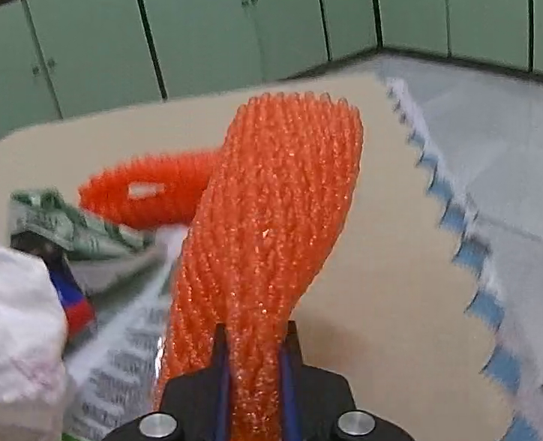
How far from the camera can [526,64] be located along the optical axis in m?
1.842

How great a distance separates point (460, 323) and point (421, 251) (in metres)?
0.057

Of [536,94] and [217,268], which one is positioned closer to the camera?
[217,268]

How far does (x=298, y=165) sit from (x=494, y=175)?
1.280m

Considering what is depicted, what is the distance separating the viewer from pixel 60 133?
561 mm

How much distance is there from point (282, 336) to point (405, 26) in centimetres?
255.1

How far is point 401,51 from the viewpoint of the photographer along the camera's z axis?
2.408 metres

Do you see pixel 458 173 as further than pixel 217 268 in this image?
Yes

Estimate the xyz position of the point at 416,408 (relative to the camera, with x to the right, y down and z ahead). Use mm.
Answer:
(59, 75, 168)

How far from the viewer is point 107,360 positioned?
0.623 ft

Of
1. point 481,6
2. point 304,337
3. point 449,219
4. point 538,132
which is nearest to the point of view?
point 304,337

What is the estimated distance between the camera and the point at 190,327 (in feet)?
0.424

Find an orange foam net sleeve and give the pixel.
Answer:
(277, 217)

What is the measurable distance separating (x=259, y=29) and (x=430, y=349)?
6.552ft

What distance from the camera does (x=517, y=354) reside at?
0.582 ft

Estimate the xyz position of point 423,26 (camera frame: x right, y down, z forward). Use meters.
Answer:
(0.816, -1.030, 2.212)

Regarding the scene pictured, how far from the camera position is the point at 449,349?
0.189 m

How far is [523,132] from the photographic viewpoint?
1.445 metres
